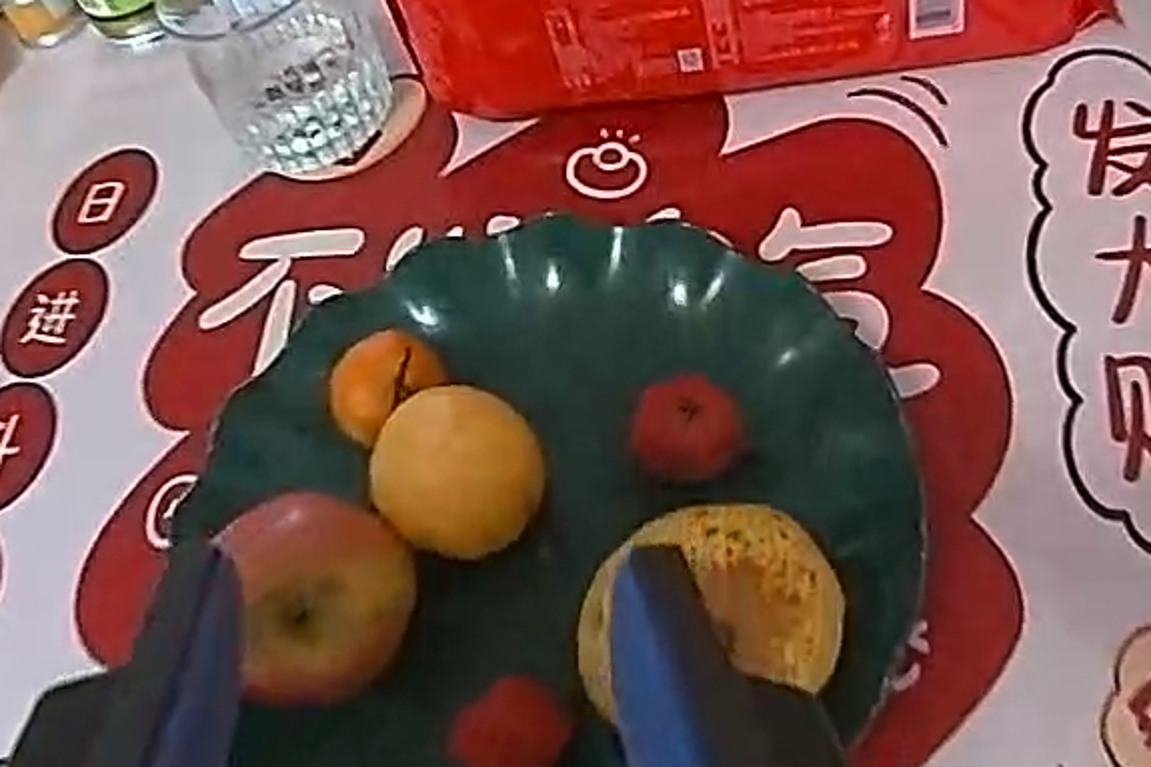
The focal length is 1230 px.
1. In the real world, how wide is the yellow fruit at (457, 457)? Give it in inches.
about 2.1 in
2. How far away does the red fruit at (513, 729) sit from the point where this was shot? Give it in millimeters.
about 320 mm
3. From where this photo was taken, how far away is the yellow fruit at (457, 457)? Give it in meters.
about 0.360 m
